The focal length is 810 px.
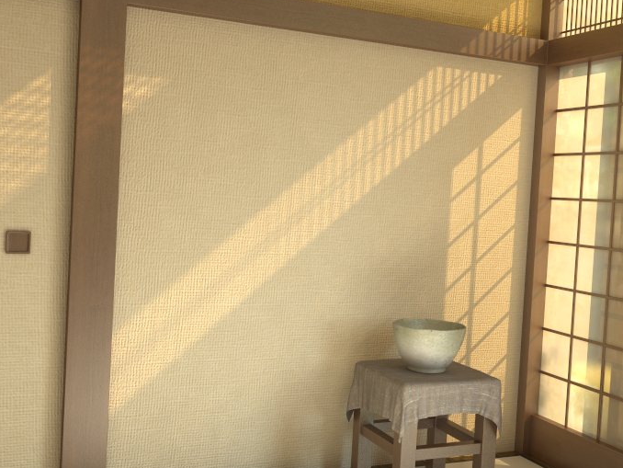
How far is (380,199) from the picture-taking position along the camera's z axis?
427 centimetres

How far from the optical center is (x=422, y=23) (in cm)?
422

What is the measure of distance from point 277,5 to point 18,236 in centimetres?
159

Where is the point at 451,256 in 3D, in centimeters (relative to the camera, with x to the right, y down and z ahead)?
(77, 12, 445)

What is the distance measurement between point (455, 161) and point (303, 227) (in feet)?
3.13

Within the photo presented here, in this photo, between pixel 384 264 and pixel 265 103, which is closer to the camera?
pixel 265 103

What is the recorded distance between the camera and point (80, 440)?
146 inches

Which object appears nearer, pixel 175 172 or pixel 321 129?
pixel 175 172

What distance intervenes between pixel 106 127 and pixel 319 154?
1.06m

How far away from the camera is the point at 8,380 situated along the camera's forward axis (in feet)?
12.0

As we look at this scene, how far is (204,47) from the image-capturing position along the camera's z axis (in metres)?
3.87

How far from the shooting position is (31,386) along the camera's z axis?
12.1 feet

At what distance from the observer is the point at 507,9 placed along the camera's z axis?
14.7 feet

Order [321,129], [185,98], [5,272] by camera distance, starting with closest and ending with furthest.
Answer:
[5,272] → [185,98] → [321,129]

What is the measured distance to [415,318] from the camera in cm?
440

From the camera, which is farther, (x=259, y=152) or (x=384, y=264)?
(x=384, y=264)

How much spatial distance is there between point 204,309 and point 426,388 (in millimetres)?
1124

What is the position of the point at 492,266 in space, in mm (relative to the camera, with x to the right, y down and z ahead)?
(1028, 182, 4562)

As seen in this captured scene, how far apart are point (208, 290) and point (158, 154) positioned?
683 millimetres

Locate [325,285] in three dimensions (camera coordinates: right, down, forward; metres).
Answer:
(0.07, 0.26, 4.19)

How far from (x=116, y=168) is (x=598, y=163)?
246 centimetres

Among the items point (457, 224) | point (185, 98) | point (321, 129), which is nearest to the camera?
point (185, 98)

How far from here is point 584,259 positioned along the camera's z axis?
14.2 feet
